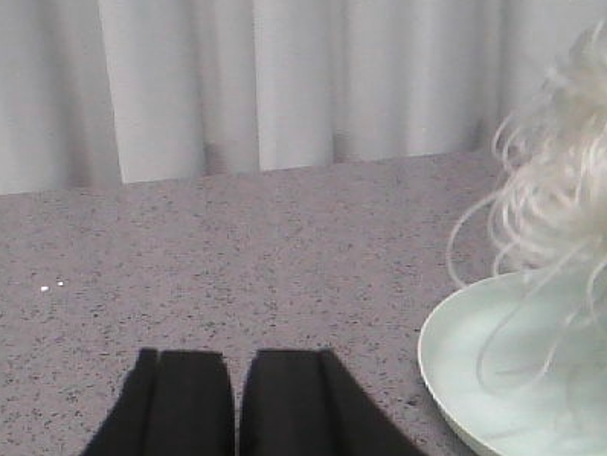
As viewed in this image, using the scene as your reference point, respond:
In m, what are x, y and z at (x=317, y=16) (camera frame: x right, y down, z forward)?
(0.012, -0.181, 0.644)

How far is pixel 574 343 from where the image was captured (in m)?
0.425

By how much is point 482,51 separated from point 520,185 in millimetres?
414

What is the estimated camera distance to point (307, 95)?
2.195 feet

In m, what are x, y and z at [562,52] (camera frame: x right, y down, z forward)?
(0.223, -0.152, 0.675)

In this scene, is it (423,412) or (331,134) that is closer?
(423,412)

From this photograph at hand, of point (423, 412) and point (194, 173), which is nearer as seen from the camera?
point (423, 412)

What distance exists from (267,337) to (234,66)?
31.1 cm

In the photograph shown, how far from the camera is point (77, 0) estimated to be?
24.81 inches

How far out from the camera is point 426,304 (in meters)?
0.476

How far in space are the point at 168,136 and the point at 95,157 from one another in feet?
0.262

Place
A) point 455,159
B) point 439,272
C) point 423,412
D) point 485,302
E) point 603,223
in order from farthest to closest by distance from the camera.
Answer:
point 455,159
point 439,272
point 485,302
point 423,412
point 603,223

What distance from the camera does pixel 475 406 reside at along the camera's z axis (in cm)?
38.2

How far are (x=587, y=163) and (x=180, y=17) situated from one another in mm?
431

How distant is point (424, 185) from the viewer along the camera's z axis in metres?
0.641

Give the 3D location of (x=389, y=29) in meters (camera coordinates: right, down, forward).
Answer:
(0.074, -0.173, 0.662)

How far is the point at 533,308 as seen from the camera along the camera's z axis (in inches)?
17.90

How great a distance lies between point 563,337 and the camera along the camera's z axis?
0.431m

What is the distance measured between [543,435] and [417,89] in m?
0.386

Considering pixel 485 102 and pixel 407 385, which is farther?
pixel 485 102

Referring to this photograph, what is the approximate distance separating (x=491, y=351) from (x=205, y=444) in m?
0.355

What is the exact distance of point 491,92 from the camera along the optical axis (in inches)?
28.57

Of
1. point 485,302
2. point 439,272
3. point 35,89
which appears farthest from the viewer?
point 35,89
